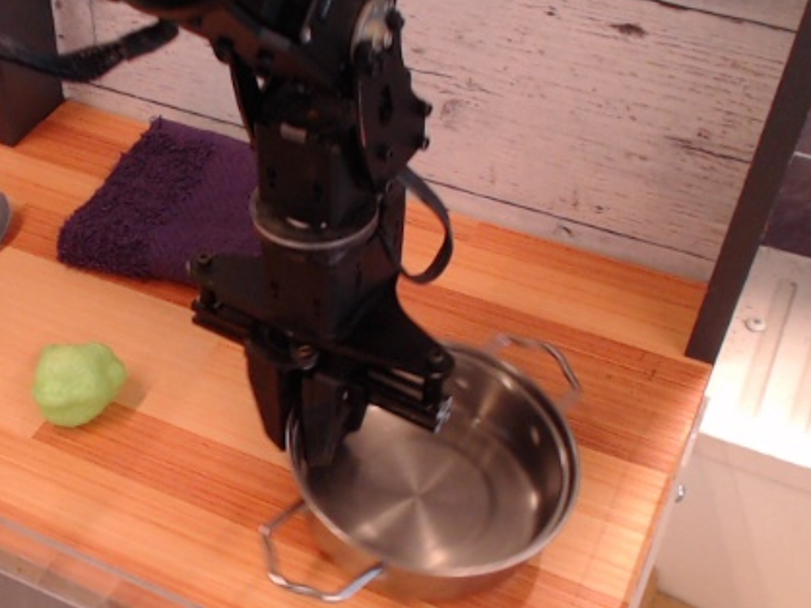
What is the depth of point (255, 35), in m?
0.275
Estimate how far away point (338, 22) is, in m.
0.288
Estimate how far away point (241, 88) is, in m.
0.342
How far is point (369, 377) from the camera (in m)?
0.404
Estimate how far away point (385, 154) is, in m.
0.344
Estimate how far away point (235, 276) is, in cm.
41.6
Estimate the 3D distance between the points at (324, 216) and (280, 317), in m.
0.053
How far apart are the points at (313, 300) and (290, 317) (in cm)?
1.6
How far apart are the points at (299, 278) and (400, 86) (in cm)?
7.3
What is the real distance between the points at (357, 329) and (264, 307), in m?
0.033
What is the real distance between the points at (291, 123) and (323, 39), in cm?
6.0
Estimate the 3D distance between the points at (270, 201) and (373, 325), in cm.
6.1
